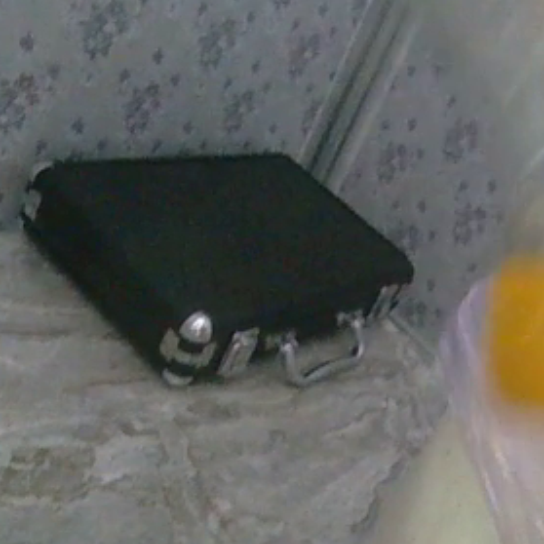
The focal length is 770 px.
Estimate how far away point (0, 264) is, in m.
0.57
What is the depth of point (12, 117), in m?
0.57
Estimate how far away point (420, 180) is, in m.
0.83
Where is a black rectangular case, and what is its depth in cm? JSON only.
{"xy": [223, 260], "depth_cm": 59.4}
